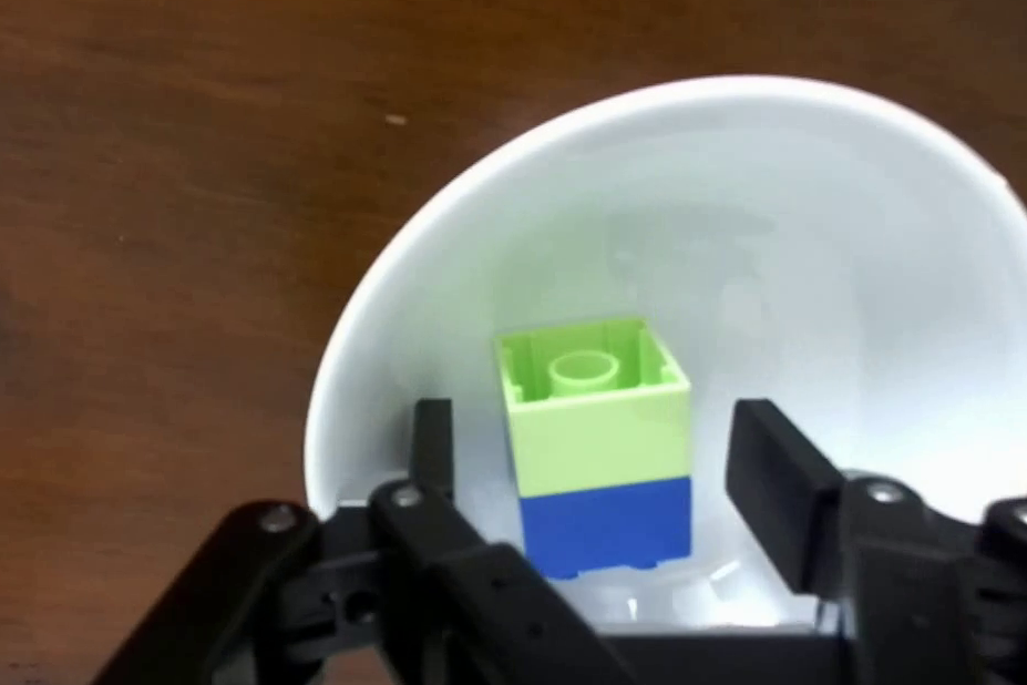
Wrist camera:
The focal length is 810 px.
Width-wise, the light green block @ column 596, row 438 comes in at 3.2 cm.
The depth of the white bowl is 14.2 cm.
